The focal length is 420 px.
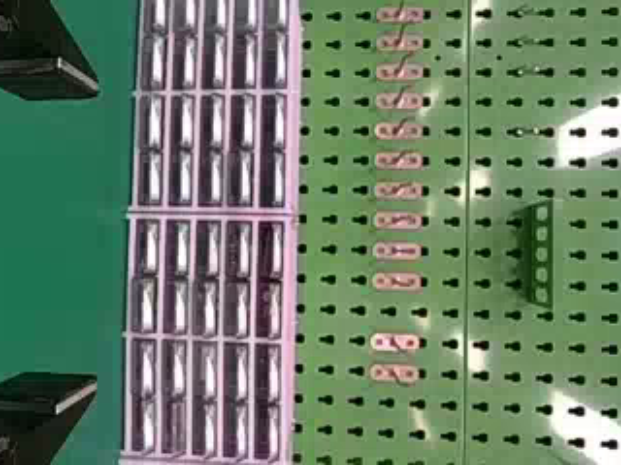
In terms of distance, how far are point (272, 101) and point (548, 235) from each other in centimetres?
44.7

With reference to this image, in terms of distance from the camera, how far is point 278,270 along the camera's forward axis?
1.773 ft

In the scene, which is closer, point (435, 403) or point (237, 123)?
point (237, 123)

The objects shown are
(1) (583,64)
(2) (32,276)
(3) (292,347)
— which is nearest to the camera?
(2) (32,276)

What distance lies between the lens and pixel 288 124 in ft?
1.823

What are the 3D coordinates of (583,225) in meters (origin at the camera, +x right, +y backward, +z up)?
(0.441, -0.693, 0.011)

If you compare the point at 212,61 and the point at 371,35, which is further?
the point at 371,35

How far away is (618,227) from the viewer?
68.3 cm

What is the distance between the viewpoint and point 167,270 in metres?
0.553

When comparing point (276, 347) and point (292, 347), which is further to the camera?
point (292, 347)

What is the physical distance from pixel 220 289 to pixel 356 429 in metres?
0.362

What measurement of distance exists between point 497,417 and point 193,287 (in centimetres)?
52.4

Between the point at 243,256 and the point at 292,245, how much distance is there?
0.304ft

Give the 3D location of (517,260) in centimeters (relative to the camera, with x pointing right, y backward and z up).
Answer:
(33.3, -68.8, -4.6)

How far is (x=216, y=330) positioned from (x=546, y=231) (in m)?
0.502

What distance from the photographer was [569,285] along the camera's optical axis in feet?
2.253

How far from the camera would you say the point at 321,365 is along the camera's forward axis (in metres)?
0.693

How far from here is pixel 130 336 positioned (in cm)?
55.3

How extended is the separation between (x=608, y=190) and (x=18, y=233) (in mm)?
809

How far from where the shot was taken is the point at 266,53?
56.5cm

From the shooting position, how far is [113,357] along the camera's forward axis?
52.8 cm

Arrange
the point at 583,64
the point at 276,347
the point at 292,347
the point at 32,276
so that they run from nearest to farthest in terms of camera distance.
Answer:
the point at 32,276
the point at 276,347
the point at 292,347
the point at 583,64

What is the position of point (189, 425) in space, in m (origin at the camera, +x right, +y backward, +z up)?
(-0.161, -0.542, -0.255)
